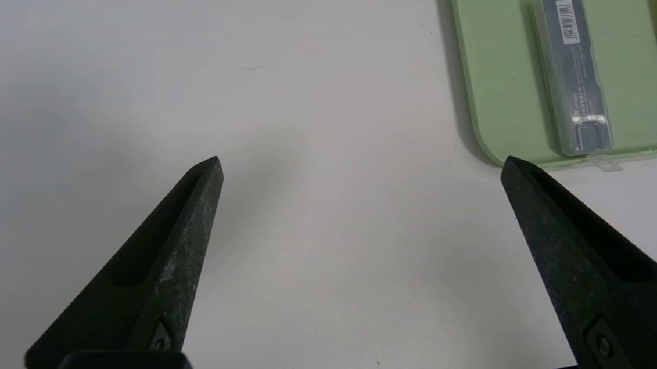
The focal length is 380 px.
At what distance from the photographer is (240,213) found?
252 mm

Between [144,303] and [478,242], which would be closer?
[144,303]

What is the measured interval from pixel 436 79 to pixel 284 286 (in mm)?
185

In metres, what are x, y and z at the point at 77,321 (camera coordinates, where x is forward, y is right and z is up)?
(0.067, -0.045, -0.025)

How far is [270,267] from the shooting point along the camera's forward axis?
0.25 metres

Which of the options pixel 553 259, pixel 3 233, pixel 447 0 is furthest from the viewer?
pixel 447 0

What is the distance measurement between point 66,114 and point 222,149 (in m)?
0.10

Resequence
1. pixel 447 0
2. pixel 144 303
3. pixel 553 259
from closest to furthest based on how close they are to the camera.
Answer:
pixel 144 303
pixel 553 259
pixel 447 0

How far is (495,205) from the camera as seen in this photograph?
0.894 feet

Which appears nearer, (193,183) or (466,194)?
(193,183)

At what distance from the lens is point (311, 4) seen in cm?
27.2

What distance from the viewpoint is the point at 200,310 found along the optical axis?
0.24 metres

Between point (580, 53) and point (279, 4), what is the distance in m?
0.23

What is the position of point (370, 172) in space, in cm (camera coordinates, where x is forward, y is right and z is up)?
(26.5, 3.0, 0.9)

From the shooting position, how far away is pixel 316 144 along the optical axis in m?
0.26

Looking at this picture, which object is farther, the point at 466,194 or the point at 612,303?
the point at 466,194

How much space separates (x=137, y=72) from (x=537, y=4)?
298mm

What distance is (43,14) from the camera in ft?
0.82

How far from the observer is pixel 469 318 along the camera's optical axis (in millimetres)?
262

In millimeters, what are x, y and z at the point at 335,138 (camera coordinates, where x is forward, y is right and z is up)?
(264, 5, 32)

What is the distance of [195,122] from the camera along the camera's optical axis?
0.26 m

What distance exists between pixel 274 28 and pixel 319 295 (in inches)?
7.51

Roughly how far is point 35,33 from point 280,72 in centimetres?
16.6
